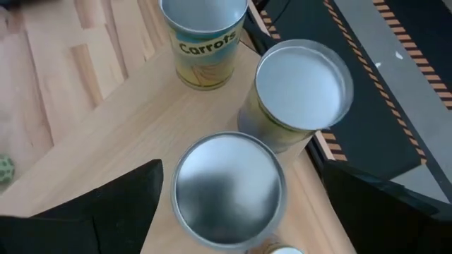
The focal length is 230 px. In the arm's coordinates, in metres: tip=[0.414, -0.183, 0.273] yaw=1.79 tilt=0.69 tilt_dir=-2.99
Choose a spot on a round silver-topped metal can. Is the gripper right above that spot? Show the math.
Round silver-topped metal can: at (229, 192)
Where the gripper would land: (239, 175)
Gap right in the picture ≈ -0.006 m
Gap up in the picture ≈ -0.010 m
Picture right, in the arm's axes = (cos(yaw), sin(yaw)) = (cos(1.79), sin(1.79)) = (-0.217, 0.976)
Picture up, in the arm's axes = (-sin(yaw), cos(yaw)) = (-0.976, -0.217)
Move = gap right × picture right + gap up × picture up = -0.006 × (-0.217, 0.976) + (-0.010) × (-0.976, -0.217) = (0.011, -0.004) m
Target = tip + move = (0.414, -0.183) + (0.011, -0.004) = (0.425, -0.187) m
Distance to move = √(0.011² + (-0.004)²) = 0.012 m
Lined up (within 0.02 m)? 0.012 < 0.02, so yes
